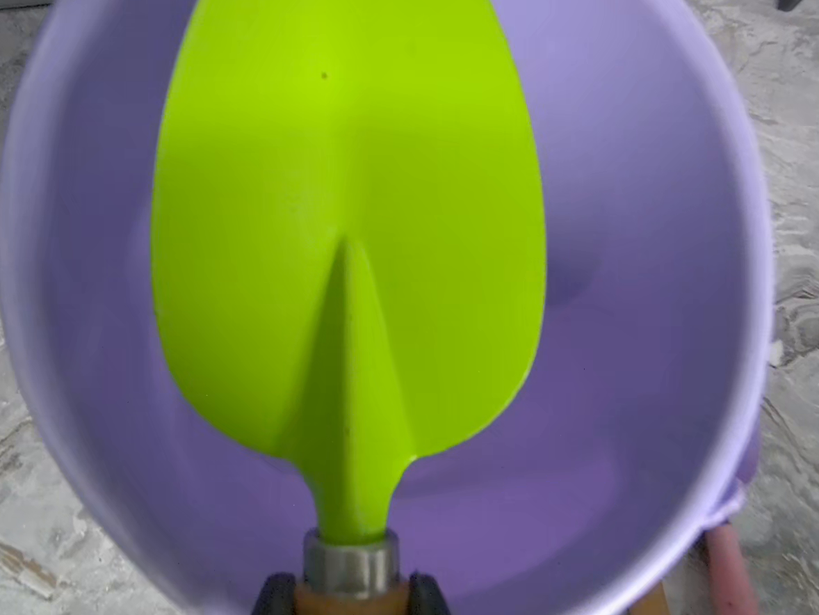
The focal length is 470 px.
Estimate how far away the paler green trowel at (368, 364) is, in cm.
9.3
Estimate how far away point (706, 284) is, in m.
0.145
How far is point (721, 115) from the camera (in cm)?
13.5
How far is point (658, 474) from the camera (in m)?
0.141
